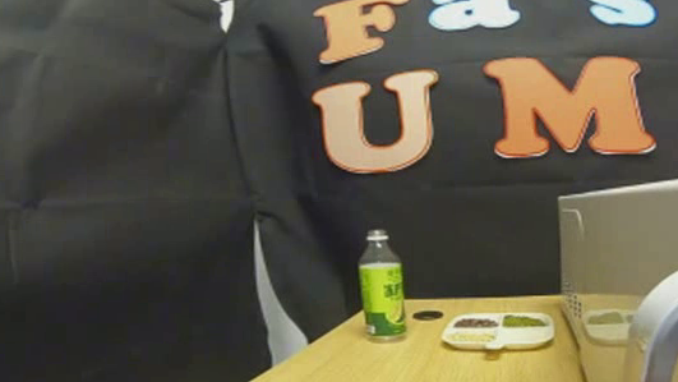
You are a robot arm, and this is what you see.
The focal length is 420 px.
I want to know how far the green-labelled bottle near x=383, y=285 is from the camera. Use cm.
55.2 cm
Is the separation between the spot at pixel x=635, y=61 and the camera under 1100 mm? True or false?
true
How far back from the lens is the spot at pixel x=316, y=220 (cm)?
108.7 cm
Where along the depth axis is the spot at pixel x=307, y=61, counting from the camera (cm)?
110.5 cm
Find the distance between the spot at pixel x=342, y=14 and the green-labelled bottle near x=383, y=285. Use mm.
908 mm
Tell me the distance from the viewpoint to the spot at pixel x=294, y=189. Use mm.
1116 mm
